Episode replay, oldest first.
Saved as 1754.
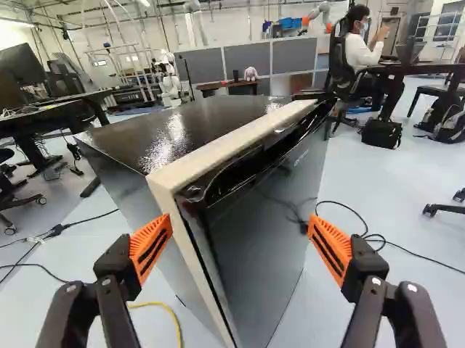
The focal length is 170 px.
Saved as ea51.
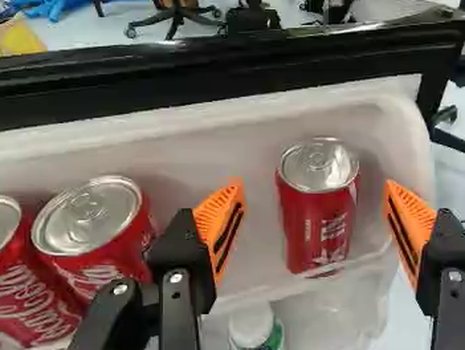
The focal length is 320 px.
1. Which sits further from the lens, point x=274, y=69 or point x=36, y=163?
point x=36, y=163
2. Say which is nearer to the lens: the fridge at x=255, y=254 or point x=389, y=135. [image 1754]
fridge at x=255, y=254
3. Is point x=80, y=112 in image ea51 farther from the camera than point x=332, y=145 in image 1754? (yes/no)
no
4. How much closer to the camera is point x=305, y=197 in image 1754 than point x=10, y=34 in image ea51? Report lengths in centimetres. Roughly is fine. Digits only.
138
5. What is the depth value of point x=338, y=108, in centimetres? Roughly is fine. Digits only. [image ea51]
18
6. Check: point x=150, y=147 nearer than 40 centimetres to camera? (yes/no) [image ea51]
yes
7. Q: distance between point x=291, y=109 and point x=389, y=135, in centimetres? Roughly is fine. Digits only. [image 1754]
210
